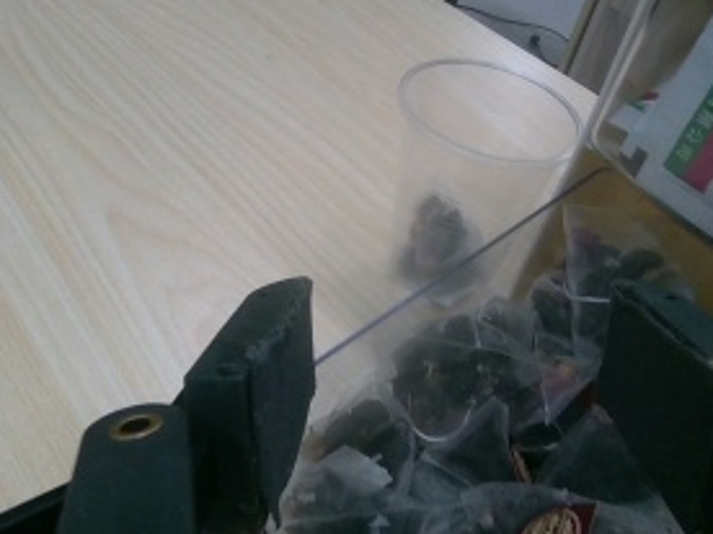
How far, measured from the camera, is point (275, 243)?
27.4cm

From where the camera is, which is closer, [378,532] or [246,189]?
[378,532]

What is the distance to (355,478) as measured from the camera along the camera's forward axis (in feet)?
0.521

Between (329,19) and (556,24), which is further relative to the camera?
(556,24)

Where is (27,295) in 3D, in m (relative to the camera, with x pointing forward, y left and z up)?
(0.239, 0.133, -0.012)

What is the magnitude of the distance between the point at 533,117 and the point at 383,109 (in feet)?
0.508

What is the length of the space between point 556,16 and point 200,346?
2.256m

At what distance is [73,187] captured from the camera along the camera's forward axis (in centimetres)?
28.3

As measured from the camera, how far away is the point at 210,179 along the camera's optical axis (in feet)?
0.984

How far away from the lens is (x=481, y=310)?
0.179m

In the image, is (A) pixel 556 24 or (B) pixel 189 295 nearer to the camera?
(B) pixel 189 295

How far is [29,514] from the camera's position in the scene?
0.207 feet

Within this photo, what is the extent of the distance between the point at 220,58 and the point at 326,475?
0.311 meters

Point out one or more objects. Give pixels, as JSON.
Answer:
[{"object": "clear plastic cup", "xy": [489, 163]}]

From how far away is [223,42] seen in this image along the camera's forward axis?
0.398m

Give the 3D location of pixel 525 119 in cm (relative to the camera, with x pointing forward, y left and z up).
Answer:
(23.2, -7.2, 6.2)

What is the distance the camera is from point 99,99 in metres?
0.334

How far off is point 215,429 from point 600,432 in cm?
12.8
